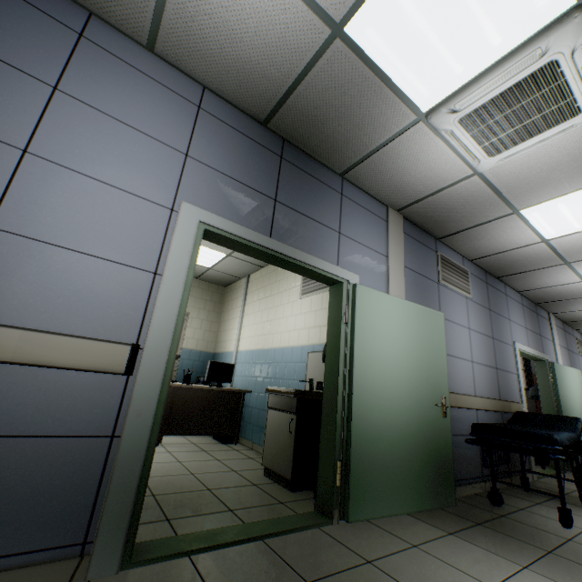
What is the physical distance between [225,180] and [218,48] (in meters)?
0.91

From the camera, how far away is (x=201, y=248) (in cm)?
548

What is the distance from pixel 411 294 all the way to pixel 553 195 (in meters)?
1.82

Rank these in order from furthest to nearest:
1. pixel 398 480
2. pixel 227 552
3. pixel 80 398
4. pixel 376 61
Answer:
pixel 398 480 > pixel 376 61 > pixel 227 552 > pixel 80 398

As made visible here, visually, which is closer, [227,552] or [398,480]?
[227,552]

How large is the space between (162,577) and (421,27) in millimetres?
3555

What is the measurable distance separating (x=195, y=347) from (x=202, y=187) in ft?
17.5

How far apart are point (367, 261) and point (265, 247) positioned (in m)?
1.35

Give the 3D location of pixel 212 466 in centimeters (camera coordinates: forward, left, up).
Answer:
(349, 94, -211)

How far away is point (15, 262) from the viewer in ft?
5.02

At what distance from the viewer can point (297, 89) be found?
2365 millimetres

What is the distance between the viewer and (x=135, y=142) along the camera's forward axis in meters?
2.02

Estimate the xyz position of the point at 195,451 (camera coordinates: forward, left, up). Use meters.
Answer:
(4.12, 1.35, -2.28)

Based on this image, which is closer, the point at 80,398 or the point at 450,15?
the point at 80,398

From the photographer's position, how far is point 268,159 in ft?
8.89

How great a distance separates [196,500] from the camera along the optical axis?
8.17ft

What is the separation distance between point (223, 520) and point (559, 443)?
10.4 ft

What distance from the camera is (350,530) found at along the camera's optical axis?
2.25 metres

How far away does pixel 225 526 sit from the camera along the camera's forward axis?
204cm

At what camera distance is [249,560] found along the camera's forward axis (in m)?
1.73

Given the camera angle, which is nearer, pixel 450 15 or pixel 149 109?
pixel 450 15

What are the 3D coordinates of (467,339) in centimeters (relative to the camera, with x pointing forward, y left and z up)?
(430, -261, -72)

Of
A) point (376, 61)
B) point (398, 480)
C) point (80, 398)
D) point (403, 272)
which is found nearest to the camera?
point (80, 398)
